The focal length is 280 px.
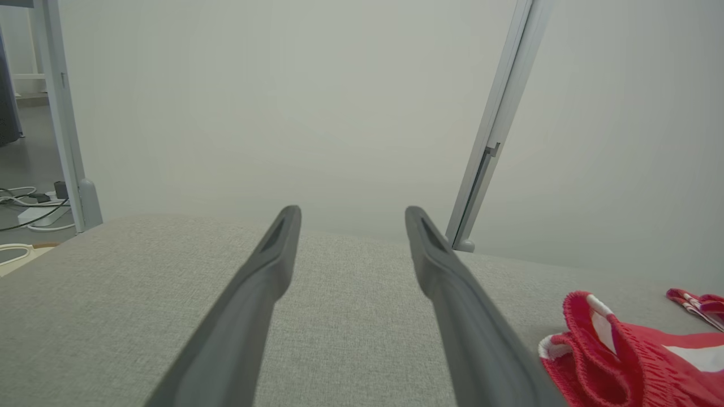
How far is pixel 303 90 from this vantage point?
2.098 ft

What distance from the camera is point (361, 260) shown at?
372 millimetres

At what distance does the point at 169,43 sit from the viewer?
2.027 ft

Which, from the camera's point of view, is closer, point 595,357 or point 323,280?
point 595,357

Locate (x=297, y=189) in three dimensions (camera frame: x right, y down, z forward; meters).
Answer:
(-0.169, -0.010, 0.731)

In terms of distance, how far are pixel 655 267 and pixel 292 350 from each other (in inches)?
41.03

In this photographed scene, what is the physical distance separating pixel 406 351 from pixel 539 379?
0.219 meters

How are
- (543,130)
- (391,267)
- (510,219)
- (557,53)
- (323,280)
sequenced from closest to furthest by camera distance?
(323,280) < (391,267) < (557,53) < (543,130) < (510,219)

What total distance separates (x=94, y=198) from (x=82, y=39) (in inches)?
17.01

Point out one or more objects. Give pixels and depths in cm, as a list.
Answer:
- waistband (611, 362): 19.0 cm

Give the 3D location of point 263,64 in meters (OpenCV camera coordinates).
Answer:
(-0.221, -0.293, 0.624)

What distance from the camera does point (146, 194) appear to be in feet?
2.509

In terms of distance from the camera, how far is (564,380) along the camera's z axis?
217mm

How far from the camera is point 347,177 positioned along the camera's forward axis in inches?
27.95

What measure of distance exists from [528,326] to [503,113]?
494mm

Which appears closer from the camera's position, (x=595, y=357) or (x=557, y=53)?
(x=595, y=357)

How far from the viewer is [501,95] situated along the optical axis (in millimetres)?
617

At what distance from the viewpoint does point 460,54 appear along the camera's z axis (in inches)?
23.29
